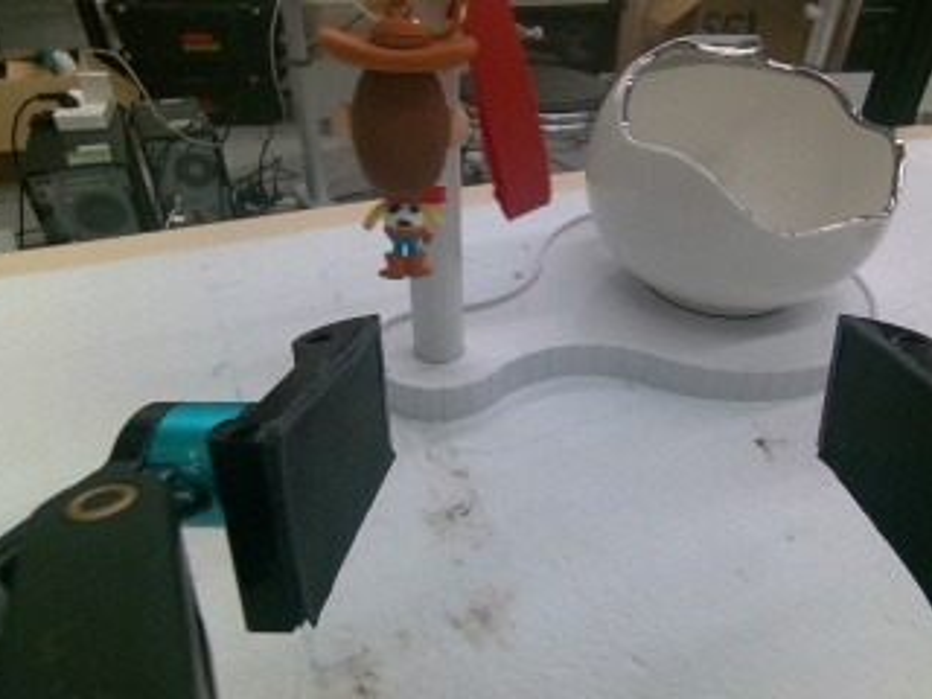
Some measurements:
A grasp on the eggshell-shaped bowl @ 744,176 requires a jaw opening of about 12 centimeters.
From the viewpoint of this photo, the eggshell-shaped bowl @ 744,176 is 33 centimeters away.
